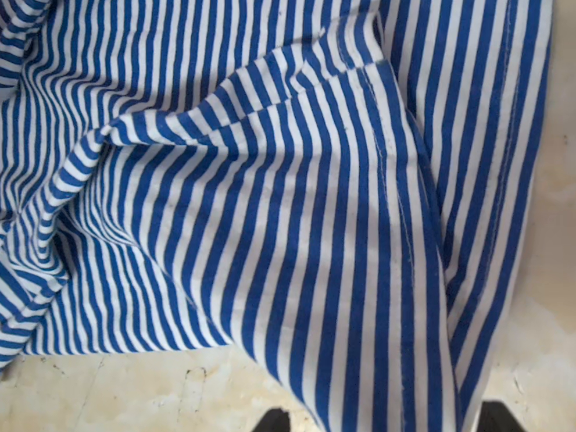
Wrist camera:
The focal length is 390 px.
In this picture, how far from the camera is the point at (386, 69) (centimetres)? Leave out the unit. 15.8
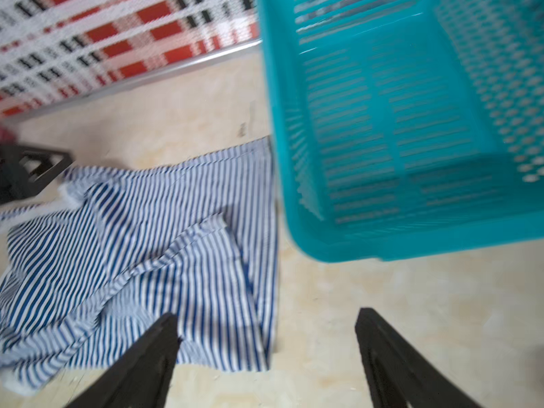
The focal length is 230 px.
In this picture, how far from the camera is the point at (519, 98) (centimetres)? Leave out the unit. 24.7
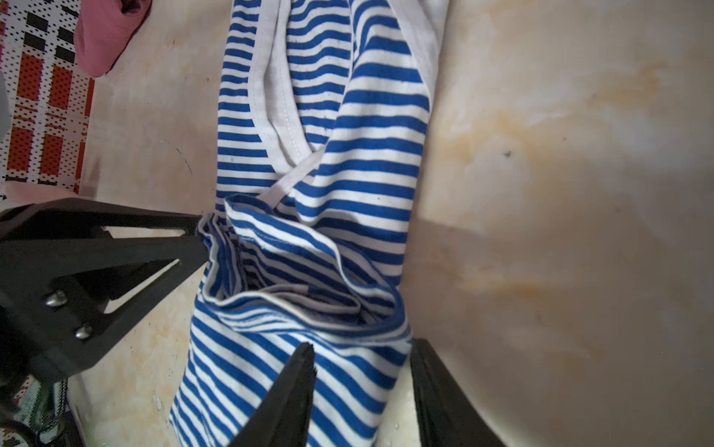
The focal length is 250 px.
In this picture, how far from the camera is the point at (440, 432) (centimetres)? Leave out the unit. 7.2
